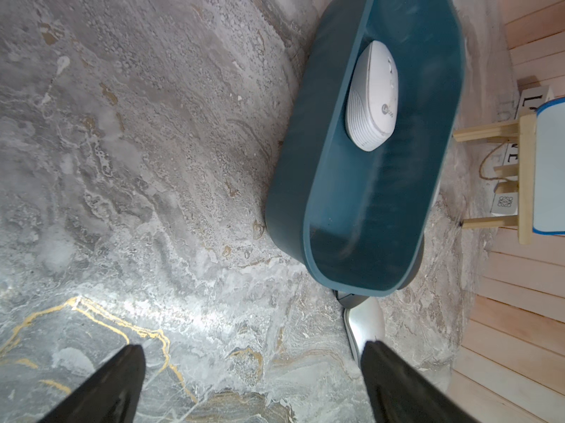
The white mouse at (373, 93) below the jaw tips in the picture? No.
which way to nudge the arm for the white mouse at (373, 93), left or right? The answer is right.
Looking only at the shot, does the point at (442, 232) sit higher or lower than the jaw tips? The point at (442, 232) is higher in the shot.
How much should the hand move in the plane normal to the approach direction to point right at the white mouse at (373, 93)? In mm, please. Move 108 mm to the right and 84 mm up.
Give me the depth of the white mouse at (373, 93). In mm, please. 212 mm from the camera.
